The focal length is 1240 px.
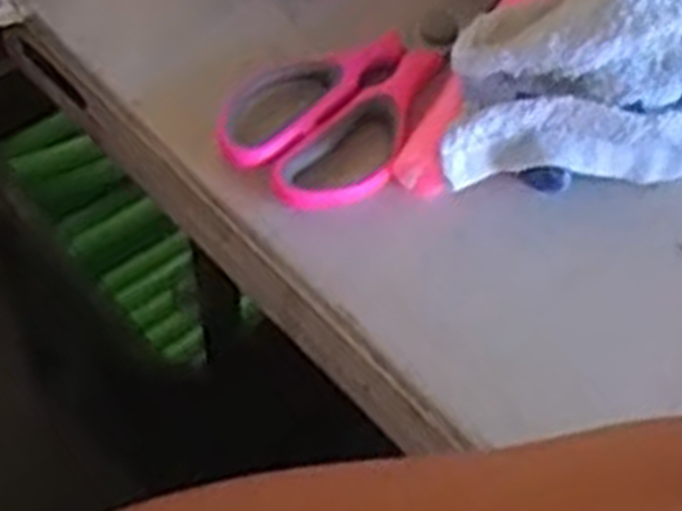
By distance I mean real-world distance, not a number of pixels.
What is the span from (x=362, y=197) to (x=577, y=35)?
112 millimetres

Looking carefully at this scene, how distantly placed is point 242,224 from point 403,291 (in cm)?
7.7

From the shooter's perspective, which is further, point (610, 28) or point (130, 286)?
point (130, 286)

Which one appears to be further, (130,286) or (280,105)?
(130,286)

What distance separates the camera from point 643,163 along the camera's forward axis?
0.511 m

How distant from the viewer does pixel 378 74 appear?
54.4 centimetres

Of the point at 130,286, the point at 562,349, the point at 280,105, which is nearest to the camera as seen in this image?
the point at 562,349

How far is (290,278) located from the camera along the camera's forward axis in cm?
50.5

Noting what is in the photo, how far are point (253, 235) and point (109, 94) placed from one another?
10.5 cm

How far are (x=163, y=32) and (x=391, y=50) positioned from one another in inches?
4.54

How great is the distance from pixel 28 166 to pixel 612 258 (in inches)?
27.76

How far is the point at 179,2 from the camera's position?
59.8cm

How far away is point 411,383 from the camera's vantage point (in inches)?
18.96

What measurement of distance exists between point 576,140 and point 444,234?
6.7cm

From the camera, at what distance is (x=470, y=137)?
49.9 centimetres

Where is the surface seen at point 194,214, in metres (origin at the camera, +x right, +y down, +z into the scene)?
(-0.062, -0.018, 0.539)

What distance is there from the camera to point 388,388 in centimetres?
48.1

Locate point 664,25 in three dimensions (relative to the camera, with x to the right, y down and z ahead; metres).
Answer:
(0.134, -0.095, 0.499)

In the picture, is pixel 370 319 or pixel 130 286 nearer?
pixel 370 319

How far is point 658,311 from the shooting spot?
49.6cm

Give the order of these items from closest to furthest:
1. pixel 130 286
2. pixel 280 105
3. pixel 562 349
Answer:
pixel 562 349 < pixel 280 105 < pixel 130 286

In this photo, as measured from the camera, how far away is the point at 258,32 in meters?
0.589

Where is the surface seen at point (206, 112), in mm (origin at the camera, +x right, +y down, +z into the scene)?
(-59, -63, 548)
